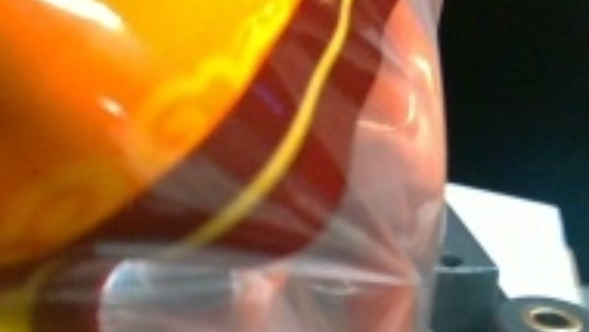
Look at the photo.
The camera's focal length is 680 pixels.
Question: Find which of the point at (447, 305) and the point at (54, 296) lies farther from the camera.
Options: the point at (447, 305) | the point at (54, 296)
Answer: the point at (447, 305)

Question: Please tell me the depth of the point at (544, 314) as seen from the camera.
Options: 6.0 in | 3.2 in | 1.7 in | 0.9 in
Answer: 3.2 in

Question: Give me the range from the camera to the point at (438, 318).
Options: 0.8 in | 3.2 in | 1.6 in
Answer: 3.2 in

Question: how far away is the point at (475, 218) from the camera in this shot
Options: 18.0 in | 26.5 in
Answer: 18.0 in

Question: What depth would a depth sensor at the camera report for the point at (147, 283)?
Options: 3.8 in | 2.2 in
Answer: 2.2 in

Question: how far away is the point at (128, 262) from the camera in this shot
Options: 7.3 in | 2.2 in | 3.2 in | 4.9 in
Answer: 2.2 in

